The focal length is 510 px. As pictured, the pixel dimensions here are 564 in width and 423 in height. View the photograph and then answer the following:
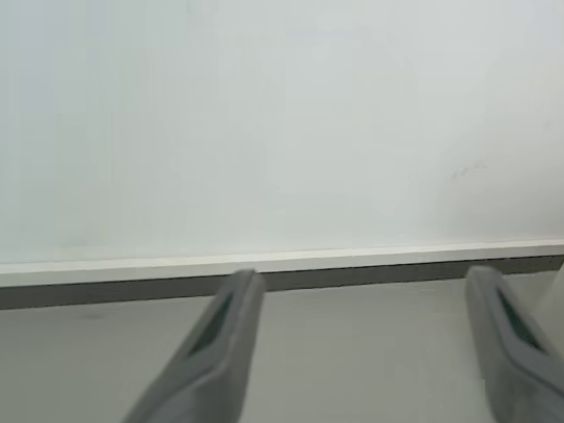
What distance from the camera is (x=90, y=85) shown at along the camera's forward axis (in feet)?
1.75

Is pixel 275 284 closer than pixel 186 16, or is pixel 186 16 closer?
pixel 186 16

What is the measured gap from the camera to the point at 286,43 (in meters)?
0.54

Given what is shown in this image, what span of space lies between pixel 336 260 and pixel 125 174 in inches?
11.88

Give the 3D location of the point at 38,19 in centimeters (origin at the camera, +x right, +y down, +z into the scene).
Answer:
(-21.4, -17.1, 49.1)

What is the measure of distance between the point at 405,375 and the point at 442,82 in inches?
14.84

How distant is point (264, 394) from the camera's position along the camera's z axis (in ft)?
1.98

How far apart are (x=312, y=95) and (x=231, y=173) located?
0.437 feet

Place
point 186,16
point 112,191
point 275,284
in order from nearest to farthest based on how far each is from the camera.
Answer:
point 186,16 → point 112,191 → point 275,284

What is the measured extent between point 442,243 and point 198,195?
37.8 cm

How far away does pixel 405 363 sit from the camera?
0.66 meters

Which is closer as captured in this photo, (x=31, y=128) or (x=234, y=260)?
(x=31, y=128)

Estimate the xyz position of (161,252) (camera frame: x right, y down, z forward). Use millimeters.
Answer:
(-151, 53, 673)

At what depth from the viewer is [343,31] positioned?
543mm

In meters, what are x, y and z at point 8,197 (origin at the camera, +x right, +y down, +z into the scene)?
(-0.292, -0.013, 0.589)

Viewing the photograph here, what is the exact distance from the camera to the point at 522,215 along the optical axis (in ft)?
2.50

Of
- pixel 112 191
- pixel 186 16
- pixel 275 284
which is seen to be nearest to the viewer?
pixel 186 16

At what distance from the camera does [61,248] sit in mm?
641

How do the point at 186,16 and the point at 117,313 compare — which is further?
the point at 117,313

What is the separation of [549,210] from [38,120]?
0.71m

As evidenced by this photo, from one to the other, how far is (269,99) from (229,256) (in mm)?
226

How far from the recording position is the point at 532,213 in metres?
0.77

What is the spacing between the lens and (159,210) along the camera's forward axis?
0.64 m
